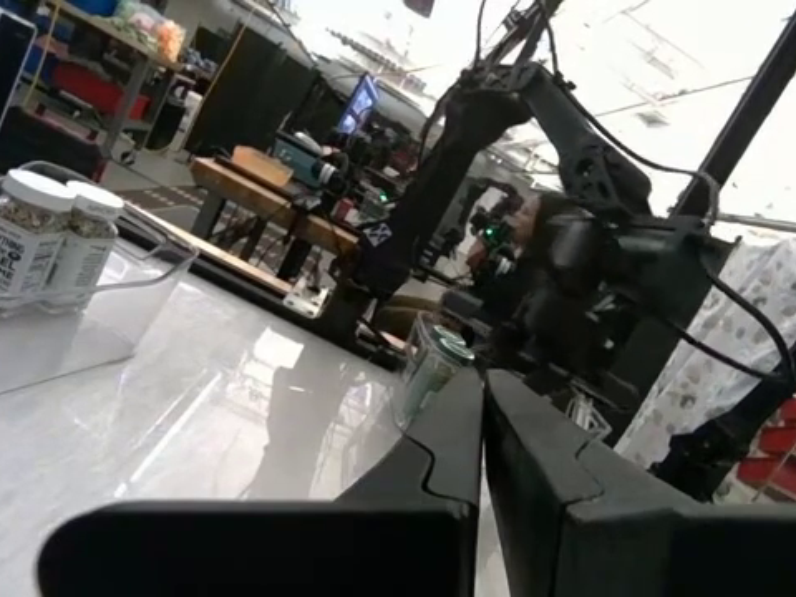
Operator: Relative to where the hand is now, is the jar @ <19, 237> left or right?
Robot: left
Operator: If the hand keeps moving straight where it points, how far until the fingertips are level with the jar @ <19, 237>?
Robot: 30.1 cm
